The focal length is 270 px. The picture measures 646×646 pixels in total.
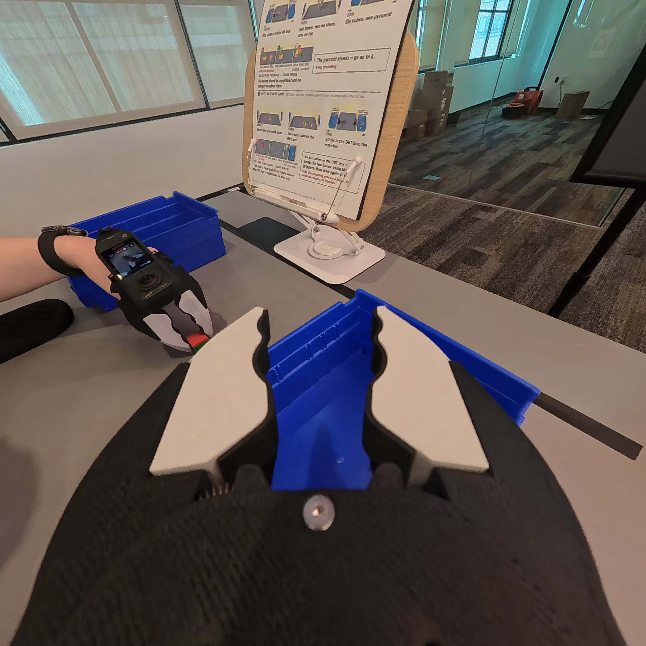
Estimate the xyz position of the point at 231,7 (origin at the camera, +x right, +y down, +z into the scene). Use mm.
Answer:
(-830, -2852, 2453)

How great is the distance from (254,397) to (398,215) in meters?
2.597

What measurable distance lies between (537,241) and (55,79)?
11.954 ft

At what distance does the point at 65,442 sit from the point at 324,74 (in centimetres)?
59.7

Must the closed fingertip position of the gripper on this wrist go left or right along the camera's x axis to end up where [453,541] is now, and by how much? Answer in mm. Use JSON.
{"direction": "right", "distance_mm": 23}

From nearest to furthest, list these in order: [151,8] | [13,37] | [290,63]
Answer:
[290,63] → [13,37] → [151,8]

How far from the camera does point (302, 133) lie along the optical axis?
43.2 cm

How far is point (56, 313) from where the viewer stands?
492 millimetres

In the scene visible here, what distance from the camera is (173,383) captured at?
3.29 inches

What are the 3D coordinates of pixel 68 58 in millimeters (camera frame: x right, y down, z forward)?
(-1835, -1908, 1954)

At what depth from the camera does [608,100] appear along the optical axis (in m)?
4.448

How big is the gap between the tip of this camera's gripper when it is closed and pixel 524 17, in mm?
7892

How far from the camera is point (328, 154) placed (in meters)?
0.411

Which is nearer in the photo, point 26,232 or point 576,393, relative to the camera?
point 576,393

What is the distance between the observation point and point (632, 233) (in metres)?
1.900

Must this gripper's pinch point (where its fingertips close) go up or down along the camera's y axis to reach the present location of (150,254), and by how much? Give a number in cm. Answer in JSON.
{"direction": "up", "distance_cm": 6.8}

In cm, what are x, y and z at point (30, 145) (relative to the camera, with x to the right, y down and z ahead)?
(-212.6, -128.6, 196.8)

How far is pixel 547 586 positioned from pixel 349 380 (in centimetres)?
32.9

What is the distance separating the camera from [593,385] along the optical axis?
0.344m

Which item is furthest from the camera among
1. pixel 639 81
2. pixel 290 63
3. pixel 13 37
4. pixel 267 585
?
pixel 13 37

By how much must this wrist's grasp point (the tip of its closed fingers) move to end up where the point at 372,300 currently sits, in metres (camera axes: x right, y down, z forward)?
(0.063, -0.021, 0.189)

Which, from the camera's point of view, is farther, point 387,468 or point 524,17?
point 524,17

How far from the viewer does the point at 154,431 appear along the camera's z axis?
0.069 metres

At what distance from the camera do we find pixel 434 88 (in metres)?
4.197

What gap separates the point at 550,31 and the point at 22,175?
300.28 inches

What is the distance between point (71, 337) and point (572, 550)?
644 mm
